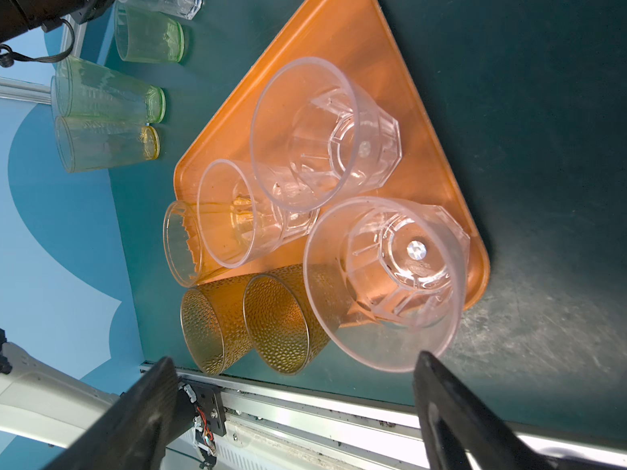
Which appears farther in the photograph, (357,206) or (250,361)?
(250,361)

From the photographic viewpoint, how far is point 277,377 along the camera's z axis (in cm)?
34.9

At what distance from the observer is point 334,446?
309mm

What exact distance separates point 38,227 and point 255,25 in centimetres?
70.8

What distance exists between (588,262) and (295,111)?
7.60 inches

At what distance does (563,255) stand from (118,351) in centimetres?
86.0

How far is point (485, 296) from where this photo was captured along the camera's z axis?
0.650ft

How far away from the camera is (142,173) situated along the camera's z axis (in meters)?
0.550

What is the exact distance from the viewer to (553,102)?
0.532 ft

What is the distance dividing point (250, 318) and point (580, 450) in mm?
221

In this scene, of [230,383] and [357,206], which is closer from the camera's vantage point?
[357,206]

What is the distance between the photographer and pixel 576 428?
0.597 feet

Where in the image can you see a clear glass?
(401,261)

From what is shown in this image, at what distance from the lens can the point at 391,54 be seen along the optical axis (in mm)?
207

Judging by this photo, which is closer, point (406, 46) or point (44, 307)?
point (406, 46)

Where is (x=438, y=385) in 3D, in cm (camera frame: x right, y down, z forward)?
(3.6, 4.1, 8.7)

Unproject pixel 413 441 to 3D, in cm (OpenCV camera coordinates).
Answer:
(8.1, 15.9, 24.7)

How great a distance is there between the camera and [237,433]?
0.419 metres
